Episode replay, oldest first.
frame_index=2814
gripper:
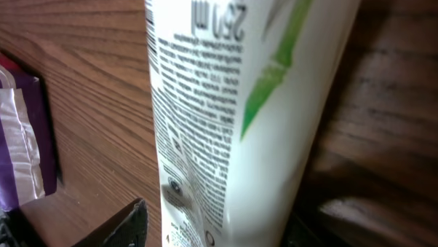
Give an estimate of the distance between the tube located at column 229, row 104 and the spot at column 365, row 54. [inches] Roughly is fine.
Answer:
about 2 inches
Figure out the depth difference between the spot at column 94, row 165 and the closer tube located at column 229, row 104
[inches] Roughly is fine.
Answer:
about 5 inches
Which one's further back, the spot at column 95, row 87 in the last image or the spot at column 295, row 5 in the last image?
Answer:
the spot at column 95, row 87 in the last image
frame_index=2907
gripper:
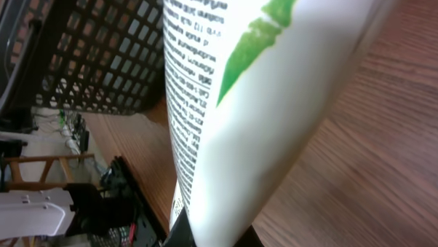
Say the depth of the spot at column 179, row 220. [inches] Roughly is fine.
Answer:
about 3 inches
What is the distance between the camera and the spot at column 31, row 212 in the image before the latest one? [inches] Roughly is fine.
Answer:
about 16 inches
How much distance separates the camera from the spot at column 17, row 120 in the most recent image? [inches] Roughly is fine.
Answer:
about 133 inches
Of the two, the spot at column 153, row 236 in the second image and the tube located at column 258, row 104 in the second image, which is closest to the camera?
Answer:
the tube located at column 258, row 104 in the second image
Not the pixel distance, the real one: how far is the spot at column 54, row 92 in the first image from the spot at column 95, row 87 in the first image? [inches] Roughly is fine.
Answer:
about 3 inches
